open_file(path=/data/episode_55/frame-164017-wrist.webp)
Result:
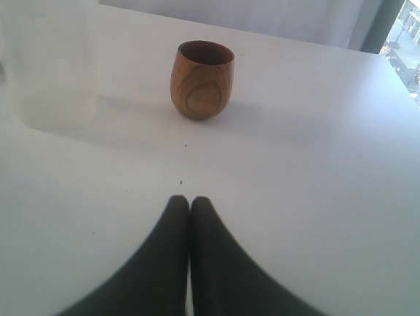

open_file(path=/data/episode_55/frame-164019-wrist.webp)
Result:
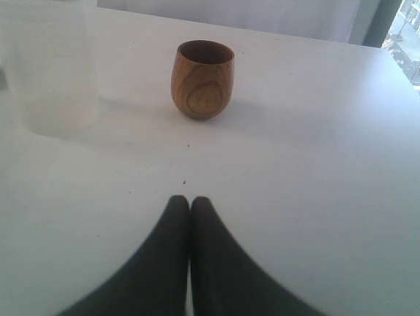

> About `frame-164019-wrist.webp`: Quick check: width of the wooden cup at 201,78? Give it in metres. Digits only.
0.071
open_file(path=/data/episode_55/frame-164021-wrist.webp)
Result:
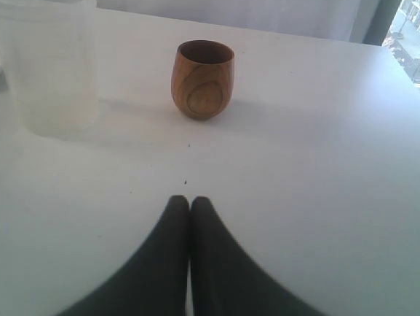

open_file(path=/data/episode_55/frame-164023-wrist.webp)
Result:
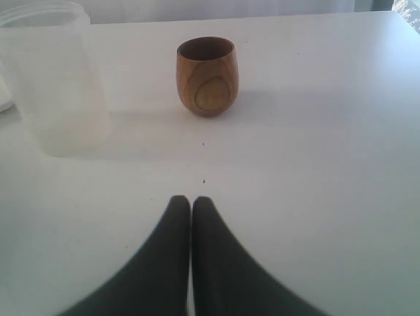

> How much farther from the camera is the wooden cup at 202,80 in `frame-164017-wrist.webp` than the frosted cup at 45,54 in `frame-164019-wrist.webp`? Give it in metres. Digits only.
0.060
